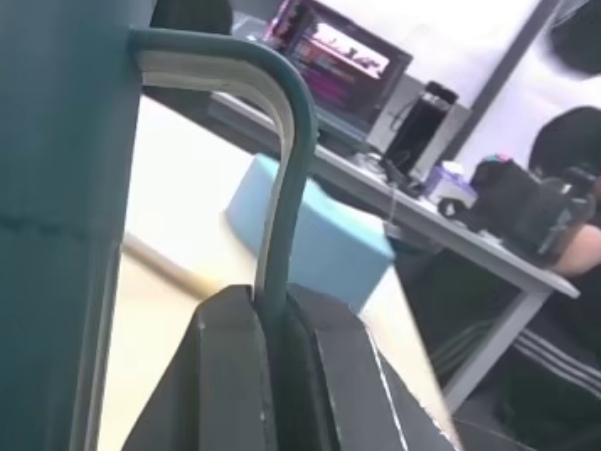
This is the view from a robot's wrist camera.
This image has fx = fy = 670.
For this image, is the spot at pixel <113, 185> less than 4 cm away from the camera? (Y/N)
N
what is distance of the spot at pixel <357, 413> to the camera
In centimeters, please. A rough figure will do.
7 cm
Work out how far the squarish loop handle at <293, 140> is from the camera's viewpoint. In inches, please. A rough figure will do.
4 in
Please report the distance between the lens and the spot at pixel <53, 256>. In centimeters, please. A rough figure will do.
8 cm
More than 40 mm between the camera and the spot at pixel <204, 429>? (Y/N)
Y
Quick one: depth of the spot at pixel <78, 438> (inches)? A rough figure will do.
3 in
